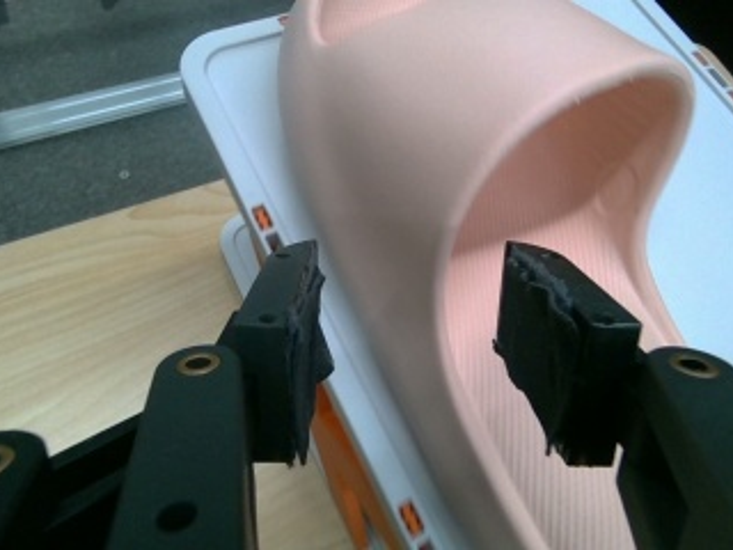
Compare the depth of pixel <28, 67> and pixel <138, 367>. Which is farther? pixel <28, 67>
Compare the depth of pixel <134, 294> and pixel <182, 163>. Which is farther? pixel <182, 163>
Compare the depth of pixel <335, 147> and pixel <95, 211>. Which is farther? pixel <95, 211>
what is distance of the metal floor rail at <37, 113> to the camera
[centimetres] 108.7 cm
Measure the straight-line distance from pixel <335, 147> to the metal floor rail at <37, 113>. [centimetres] 121.1 cm
What is the distance between the camera and pixel <131, 198> (centimetres)? 105.2 cm
